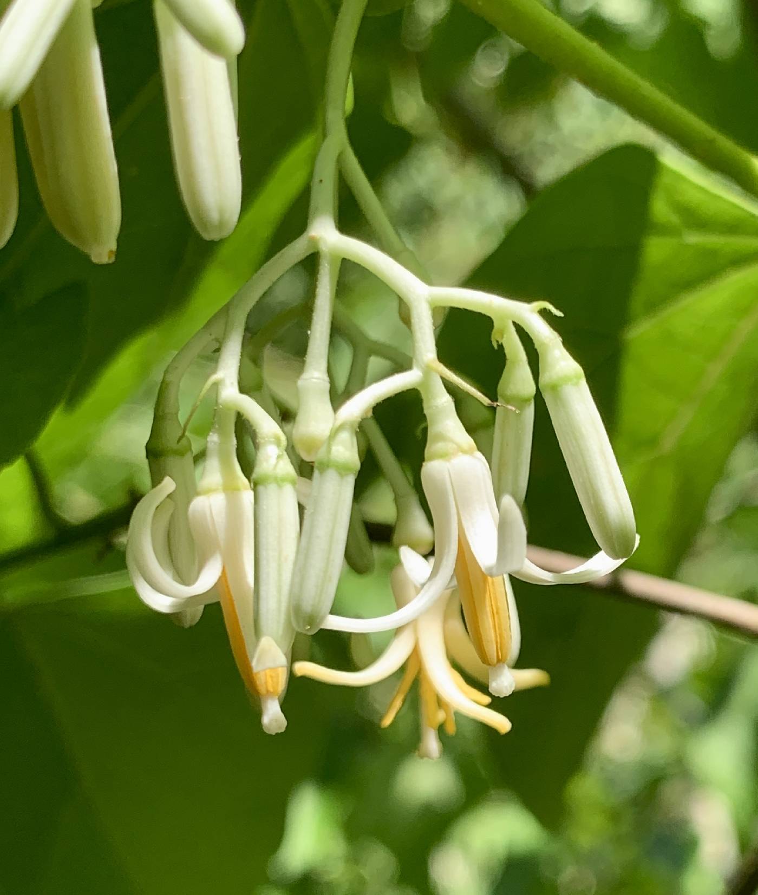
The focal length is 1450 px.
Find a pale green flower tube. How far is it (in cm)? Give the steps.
Location: (587, 451)
Edge pixels: (549, 343), (625, 557)
Size in the image = sqrt((625 - 549)^2 + (557 - 343)^2) = 227 px
Actual size: about 1.5 cm
Depth = focal length * actual size / size in the image = 1450 * 1.5 / 227 = 9.6 cm
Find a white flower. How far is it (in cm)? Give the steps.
Location: (427, 664)
Edge pixels: (391, 574), (501, 732)
Size in the image = sqrt((501 - 391)^2 + (732 - 574)^2) = 193 px
Actual size: about 1.6 cm
Depth = focal length * actual size / size in the image = 1450 * 1.6 / 193 = 12.0 cm
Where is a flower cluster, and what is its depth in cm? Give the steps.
Location: (309, 548)
Edge pixels: (130, 533), (628, 508)
Size in the image = sqrt((628 - 130)^2 + (533 - 508)^2) = 499 px
Actual size: about 3.5 cm
Depth = focal length * actual size / size in the image = 1450 * 3.5 / 499 = 10.2 cm
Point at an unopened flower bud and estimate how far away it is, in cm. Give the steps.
Location: (184, 489)
Edge pixels: (161, 391), (190, 625)
Size in the image = sqrt((190 - 161)^2 + (625 - 391)^2) = 236 px
Actual size: about 1.8 cm
Depth = focal length * actual size / size in the image = 1450 * 1.8 / 236 = 11.1 cm
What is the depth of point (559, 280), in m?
0.145
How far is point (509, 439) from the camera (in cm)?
10.3
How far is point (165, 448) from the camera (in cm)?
10.8
